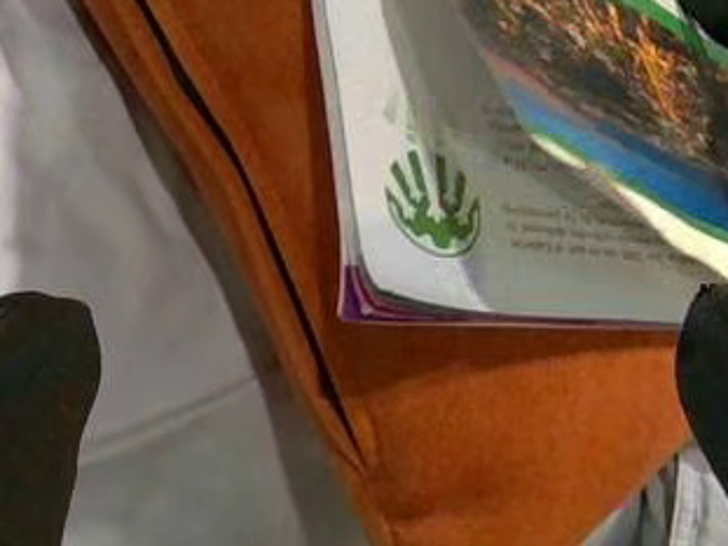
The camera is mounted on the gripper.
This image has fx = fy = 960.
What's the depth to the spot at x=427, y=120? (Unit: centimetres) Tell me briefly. It's 21.7 centimetres away.
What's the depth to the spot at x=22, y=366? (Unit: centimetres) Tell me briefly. It's 8.1 centimetres away.
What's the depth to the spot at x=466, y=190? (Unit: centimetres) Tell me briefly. It's 21.8 centimetres away.
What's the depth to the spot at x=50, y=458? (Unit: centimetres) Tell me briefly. It's 8.7 centimetres away.
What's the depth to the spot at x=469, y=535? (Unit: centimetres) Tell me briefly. It's 24.9 centimetres away.
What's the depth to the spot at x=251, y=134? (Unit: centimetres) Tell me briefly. It's 25.4 centimetres away.
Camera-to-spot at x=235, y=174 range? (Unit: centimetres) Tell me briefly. The camera is 26.3 centimetres from the spot at x=235, y=174.
